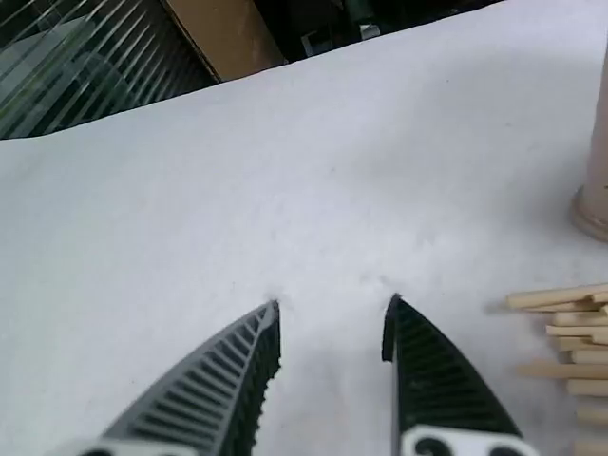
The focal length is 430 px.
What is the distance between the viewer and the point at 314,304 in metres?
0.225

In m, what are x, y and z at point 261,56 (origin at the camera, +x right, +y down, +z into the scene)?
(-0.110, -0.463, 1.157)

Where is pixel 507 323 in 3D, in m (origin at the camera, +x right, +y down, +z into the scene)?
(0.086, 0.040, 0.181)

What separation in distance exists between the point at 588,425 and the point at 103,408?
0.755 ft

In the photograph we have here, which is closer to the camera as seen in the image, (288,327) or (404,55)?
(288,327)

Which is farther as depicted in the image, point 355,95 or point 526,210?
point 355,95

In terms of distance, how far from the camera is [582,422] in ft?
0.492

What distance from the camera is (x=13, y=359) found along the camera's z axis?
29.3cm

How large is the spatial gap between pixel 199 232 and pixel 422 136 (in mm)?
161

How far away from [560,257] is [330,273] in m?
0.108

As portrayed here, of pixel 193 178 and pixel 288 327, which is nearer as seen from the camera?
pixel 288 327

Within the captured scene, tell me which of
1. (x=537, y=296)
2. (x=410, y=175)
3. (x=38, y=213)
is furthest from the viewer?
(x=38, y=213)

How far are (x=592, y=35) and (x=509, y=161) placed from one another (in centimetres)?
11.4

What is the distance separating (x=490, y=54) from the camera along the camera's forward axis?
0.294 metres

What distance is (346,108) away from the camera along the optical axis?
1.054ft

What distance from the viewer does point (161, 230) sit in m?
0.316

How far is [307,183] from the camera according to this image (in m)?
0.286

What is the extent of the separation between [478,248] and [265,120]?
0.210 metres

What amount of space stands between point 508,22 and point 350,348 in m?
0.261

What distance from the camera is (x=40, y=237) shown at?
0.381 m

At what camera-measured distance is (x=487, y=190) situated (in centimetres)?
22.6

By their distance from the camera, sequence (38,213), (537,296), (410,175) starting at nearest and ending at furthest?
(537,296), (410,175), (38,213)

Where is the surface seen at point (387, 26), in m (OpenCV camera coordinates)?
(0.124, -0.297, 0.633)
